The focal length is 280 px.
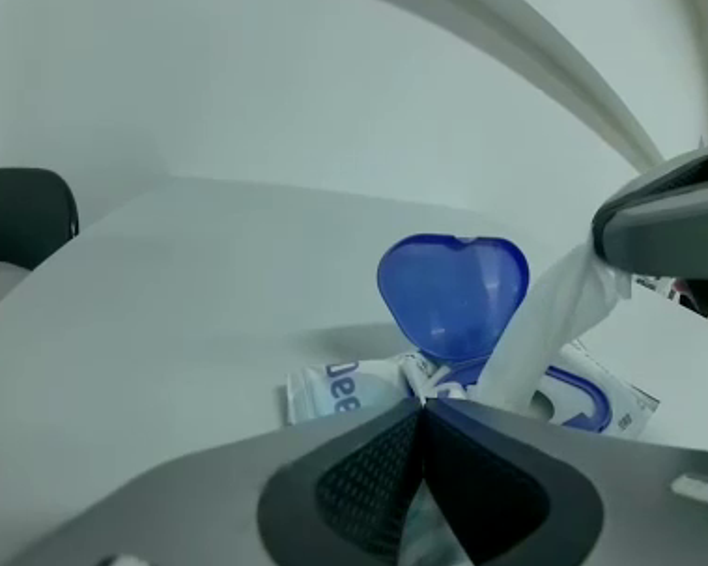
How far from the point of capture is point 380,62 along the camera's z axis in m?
0.644

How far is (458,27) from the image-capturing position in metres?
0.624

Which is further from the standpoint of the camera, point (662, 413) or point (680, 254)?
point (662, 413)

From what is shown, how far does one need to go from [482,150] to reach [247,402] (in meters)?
1.033

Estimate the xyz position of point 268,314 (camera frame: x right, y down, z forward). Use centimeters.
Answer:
(-6.5, 2.4, 21.8)

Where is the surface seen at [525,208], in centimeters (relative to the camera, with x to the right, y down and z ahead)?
(75.5, -33.4, 106.7)

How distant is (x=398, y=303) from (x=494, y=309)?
2.25 inches

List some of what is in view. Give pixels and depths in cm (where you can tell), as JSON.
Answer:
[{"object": "white wipe", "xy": [544, 335]}, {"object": "upright lid", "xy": [456, 290], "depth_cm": 14.8}]

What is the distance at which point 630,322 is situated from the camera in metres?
0.279

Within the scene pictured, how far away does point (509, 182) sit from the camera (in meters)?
0.968

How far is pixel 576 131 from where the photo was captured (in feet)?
3.083

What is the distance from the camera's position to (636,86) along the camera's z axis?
74.0cm

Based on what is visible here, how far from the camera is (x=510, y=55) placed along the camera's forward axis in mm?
700

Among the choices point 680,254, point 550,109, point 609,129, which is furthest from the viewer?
point 609,129

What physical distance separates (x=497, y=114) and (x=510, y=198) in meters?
0.359

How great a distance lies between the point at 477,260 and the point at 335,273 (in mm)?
178

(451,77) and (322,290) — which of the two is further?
(451,77)

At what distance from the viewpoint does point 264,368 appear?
16.7cm
